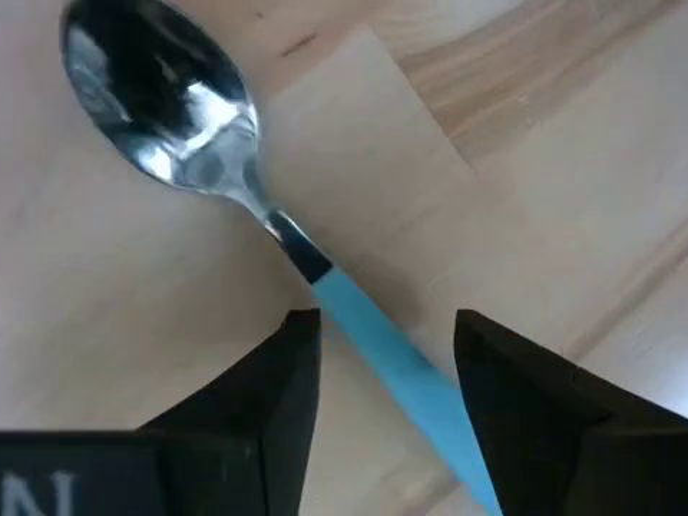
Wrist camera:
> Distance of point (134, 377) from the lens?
approximately 10.2 centimeters
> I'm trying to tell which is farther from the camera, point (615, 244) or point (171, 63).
point (615, 244)
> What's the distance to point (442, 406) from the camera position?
approximately 11.5 centimeters
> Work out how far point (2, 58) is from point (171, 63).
approximately 3.2 centimeters
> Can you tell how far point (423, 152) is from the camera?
approximately 10.9 centimeters
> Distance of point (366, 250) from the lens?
approximately 10.9 centimeters
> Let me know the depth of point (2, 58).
approximately 9.1 centimeters
